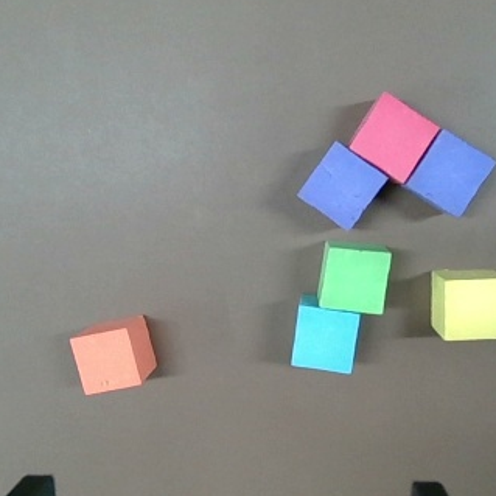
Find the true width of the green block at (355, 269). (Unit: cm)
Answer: 6.3 cm or so.
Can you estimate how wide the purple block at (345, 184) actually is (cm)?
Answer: It measures about 5.9 cm.
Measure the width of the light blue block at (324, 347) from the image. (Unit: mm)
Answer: Close to 58 mm.
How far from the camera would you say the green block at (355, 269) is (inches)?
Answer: Roughly 22.4 in.
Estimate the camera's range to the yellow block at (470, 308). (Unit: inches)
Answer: Close to 22.4 in.
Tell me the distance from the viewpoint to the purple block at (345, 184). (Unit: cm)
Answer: Its depth is about 55.6 cm.
